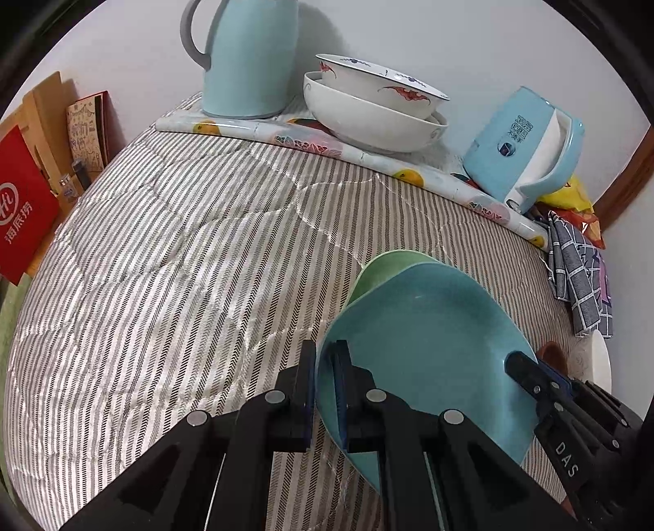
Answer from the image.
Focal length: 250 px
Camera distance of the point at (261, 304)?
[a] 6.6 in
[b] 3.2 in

[a]

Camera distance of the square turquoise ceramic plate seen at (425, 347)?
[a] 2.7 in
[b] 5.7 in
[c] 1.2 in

[b]

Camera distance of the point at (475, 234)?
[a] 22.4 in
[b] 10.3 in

[b]

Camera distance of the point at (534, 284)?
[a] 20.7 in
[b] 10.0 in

[b]

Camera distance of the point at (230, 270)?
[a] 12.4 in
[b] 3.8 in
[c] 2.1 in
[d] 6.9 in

[d]

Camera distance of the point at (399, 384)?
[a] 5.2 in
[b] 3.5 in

[a]

